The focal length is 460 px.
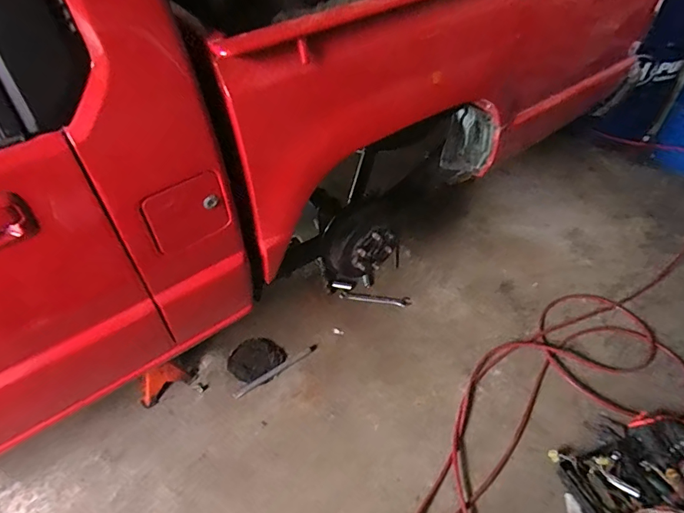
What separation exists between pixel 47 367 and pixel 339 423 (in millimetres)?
916

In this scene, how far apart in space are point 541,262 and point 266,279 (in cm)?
147.1

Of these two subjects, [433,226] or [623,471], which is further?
[433,226]

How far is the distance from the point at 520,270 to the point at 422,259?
1.466ft

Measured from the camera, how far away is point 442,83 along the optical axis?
110.5 cm

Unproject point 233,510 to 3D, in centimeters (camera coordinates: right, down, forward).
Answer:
(-31.5, 74.2, 133.4)

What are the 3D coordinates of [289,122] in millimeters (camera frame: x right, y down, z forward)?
(-104, -264, 901)

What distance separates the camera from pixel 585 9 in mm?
1748

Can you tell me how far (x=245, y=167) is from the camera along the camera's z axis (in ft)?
2.971

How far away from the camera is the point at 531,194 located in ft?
8.024

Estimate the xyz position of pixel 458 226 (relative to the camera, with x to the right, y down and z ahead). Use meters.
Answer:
(0.574, -0.150, 2.257)

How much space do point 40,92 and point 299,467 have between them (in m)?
1.226

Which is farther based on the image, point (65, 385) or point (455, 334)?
point (455, 334)

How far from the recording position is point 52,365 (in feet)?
3.025

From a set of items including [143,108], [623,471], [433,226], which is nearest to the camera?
[143,108]

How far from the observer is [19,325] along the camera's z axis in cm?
105.5

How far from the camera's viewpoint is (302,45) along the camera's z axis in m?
0.827

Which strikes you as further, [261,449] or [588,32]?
[588,32]

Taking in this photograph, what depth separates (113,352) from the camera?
3.345ft

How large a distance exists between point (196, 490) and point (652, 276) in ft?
6.867

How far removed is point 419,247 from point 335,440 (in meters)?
0.978

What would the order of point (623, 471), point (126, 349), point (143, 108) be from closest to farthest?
point (143, 108) < point (126, 349) < point (623, 471)

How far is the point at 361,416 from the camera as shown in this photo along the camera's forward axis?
1560 millimetres
